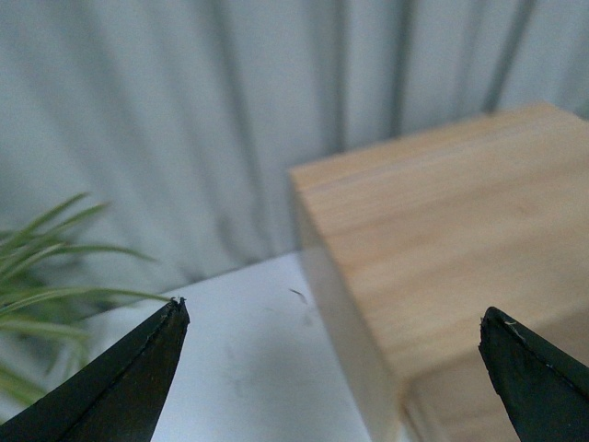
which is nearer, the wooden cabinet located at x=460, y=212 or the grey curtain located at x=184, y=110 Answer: The wooden cabinet.
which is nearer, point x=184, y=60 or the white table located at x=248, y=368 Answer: Point x=184, y=60.
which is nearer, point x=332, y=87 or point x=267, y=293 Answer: Point x=332, y=87.
